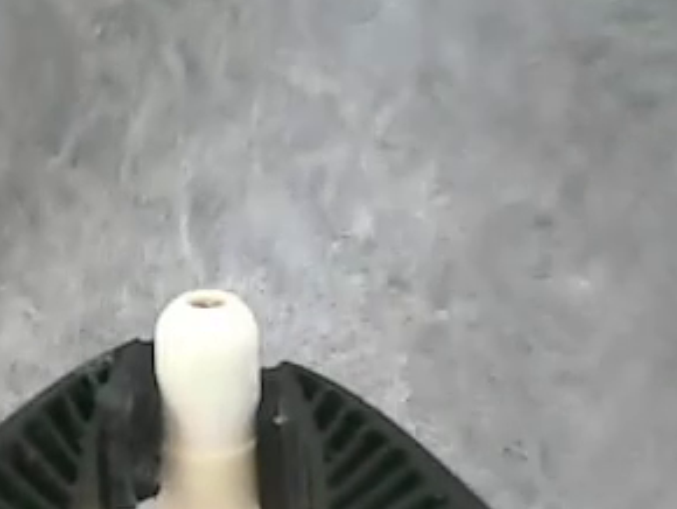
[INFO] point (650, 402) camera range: 0.247 m.
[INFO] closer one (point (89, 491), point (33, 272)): Point (89, 491).
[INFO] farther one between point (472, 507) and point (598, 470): Point (598, 470).
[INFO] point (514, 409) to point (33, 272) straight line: 0.112 m.
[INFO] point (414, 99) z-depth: 0.221 m.
